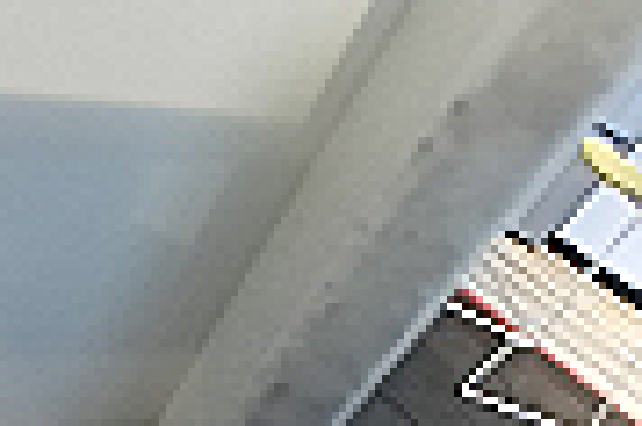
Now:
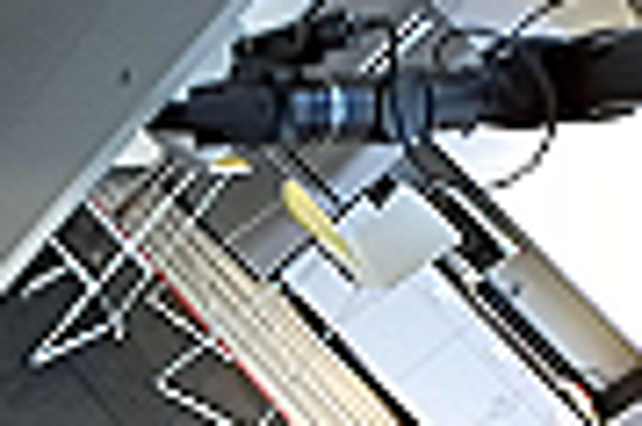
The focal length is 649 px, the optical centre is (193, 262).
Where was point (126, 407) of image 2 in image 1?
[438, 422]
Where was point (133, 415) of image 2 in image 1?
out of view
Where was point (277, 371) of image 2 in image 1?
[593, 354]
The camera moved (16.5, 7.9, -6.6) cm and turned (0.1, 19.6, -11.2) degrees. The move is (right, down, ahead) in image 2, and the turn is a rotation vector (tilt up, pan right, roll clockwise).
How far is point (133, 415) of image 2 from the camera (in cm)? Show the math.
Match in image 1: out of view, so can't triangulate
Depth by eye ~ 208.9 cm
